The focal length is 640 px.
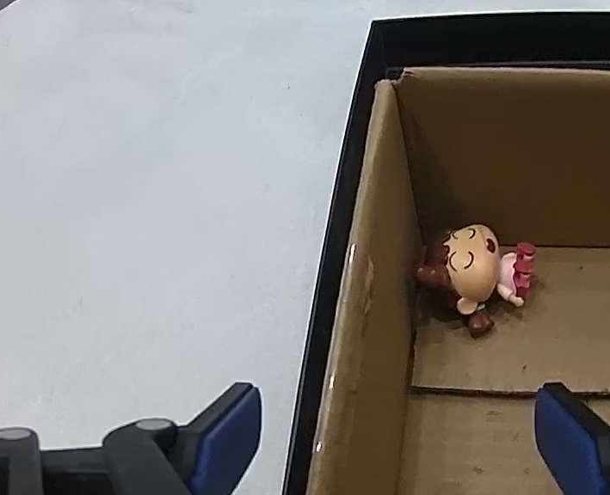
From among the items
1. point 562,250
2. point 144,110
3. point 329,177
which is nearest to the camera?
point 562,250

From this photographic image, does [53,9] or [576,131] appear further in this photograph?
[53,9]

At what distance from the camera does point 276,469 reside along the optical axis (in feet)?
0.767

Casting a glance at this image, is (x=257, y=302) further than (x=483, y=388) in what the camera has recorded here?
Yes

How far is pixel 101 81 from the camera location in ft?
1.386

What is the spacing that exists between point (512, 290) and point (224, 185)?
0.541ft

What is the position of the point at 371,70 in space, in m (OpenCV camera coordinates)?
(0.033, -0.091, 0.319)

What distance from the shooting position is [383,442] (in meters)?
0.186

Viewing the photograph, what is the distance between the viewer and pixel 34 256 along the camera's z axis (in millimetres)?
337

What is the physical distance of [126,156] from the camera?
0.366 metres

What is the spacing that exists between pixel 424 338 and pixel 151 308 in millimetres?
130

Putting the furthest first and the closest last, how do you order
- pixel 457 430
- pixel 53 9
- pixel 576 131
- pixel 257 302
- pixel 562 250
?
pixel 53 9, pixel 257 302, pixel 562 250, pixel 457 430, pixel 576 131

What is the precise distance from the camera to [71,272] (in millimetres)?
322

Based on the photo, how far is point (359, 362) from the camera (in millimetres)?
159

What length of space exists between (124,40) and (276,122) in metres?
0.177

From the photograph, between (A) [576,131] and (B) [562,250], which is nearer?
(A) [576,131]

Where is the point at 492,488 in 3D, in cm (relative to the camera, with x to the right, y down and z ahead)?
(6.2, 8.3, 20.2)

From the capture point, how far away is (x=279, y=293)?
0.282 metres

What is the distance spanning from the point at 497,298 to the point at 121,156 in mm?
236

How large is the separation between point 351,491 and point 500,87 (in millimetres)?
129

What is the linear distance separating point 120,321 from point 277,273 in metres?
0.080

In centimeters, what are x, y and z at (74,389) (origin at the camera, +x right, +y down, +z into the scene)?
(-10.8, 6.5, 27.8)

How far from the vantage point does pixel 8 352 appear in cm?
30.1
